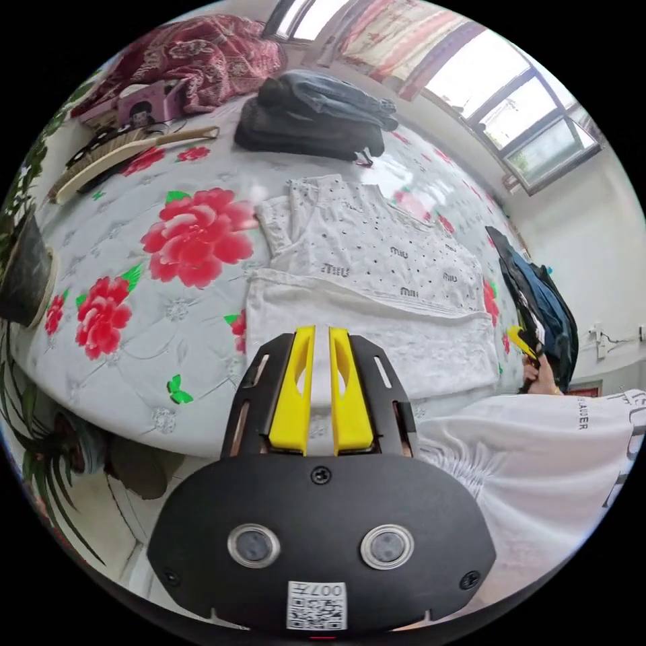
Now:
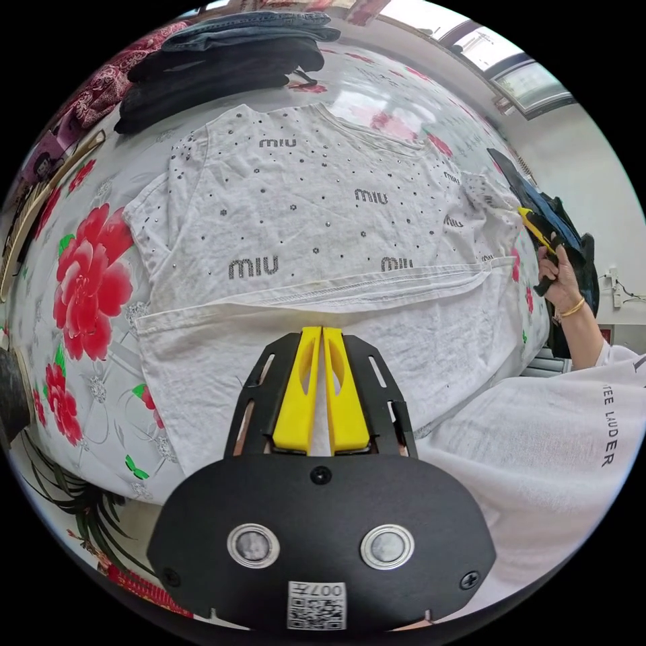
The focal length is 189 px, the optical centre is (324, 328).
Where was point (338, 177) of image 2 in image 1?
[382, 237]
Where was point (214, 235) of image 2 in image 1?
[318, 245]
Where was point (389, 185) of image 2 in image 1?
[410, 248]
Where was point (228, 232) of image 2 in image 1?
[325, 247]
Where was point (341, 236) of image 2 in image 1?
[381, 269]
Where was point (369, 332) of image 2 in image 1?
[391, 325]
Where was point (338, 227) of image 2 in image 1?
[380, 264]
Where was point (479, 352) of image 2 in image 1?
[460, 363]
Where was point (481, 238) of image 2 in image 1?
[466, 293]
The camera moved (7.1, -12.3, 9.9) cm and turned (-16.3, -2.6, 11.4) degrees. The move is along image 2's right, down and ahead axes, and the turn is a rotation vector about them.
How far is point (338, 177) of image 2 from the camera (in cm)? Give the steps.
In image 1: (382, 237)
Lens distortion: too large to triangulate
Depth ≈ 18.8 cm
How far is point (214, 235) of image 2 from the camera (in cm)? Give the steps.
In image 1: (318, 245)
Lens distortion: too large to triangulate
Depth ≈ 15.2 cm
